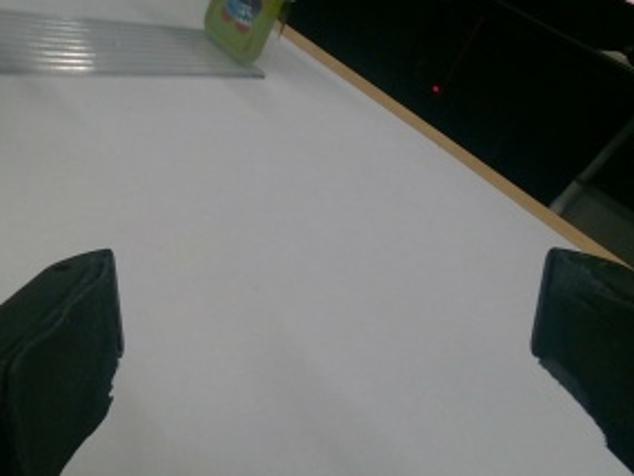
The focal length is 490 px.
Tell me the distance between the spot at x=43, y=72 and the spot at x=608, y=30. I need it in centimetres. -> 159.5 centimetres
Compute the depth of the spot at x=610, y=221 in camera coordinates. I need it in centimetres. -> 161.8 centimetres
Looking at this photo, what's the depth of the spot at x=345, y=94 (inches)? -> 19.2 inches
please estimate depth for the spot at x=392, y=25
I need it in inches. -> 60.2 inches
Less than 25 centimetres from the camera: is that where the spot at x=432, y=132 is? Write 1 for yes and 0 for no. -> 0
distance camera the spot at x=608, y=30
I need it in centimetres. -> 143.7 centimetres
